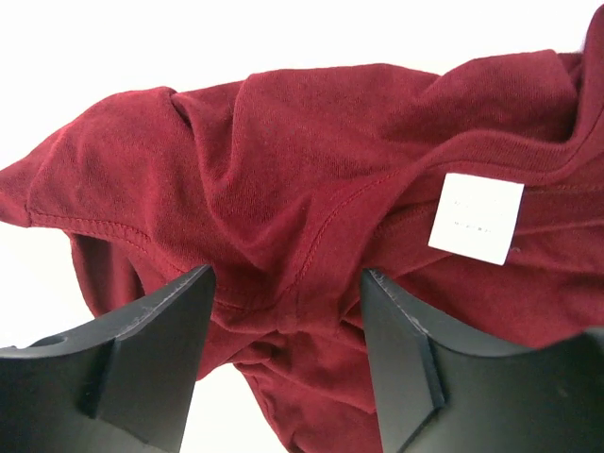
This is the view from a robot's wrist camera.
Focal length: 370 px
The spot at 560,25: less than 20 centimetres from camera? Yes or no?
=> yes
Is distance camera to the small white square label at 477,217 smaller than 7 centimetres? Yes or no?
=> no
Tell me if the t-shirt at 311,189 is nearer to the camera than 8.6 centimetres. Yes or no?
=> no
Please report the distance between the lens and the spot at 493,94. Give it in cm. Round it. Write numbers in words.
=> thirteen centimetres
